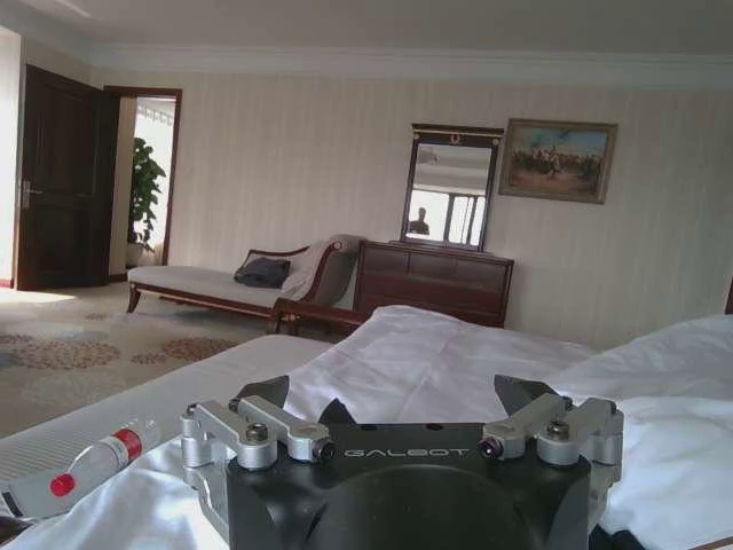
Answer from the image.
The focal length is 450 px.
Prompt: Depth to pixel [599, 317], please. (Unit: metres) Return JSON.
Response: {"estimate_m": 3.52}

Prompt: Depth to pixel [691, 152], please. (Unit: metres) Return JSON.
Response: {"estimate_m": 3.28}

Prompt: Depth to pixel [160, 132], please. (Unit: metres) Return JSON.
Response: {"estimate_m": 4.51}

Prompt: Depth to pixel [393, 120], please. (Unit: metres) Return JSON.
Response: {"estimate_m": 3.82}

Prompt: Depth to pixel [173, 301], please. (Unit: metres) Return JSON.
Response: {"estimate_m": 4.34}

Prompt: Depth to pixel [255, 260], please. (Unit: metres) Return JSON.
Response: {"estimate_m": 3.75}

